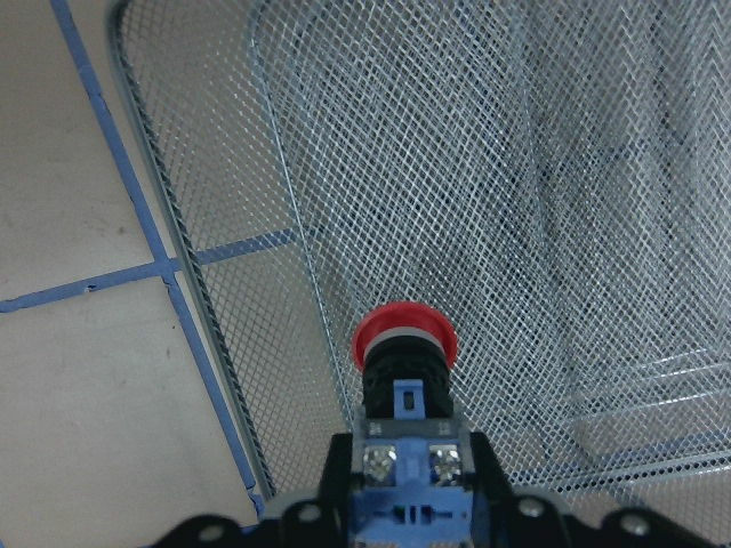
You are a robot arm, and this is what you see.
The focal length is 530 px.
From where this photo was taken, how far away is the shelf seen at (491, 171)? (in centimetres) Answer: 31.0
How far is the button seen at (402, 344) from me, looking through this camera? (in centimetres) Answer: 18.5
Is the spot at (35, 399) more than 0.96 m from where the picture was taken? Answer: nope
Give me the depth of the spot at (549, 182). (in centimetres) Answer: 31.3
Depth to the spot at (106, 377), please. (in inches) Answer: 15.9
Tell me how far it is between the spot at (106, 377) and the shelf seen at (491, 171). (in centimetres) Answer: 32.1
